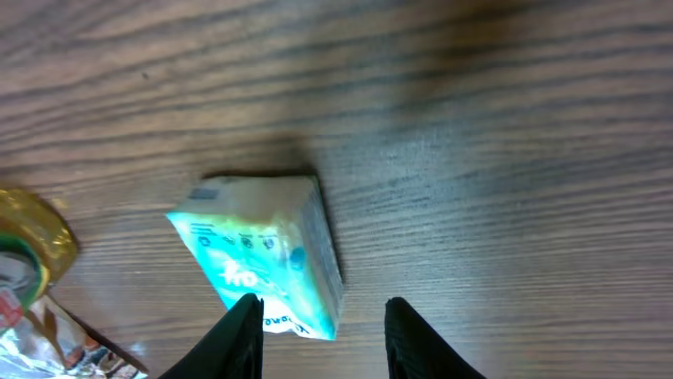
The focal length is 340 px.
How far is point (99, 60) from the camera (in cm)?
11.4
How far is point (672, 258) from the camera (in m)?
0.12
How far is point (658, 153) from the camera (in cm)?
10.1
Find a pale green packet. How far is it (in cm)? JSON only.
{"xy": [248, 221], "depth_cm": 11.1}
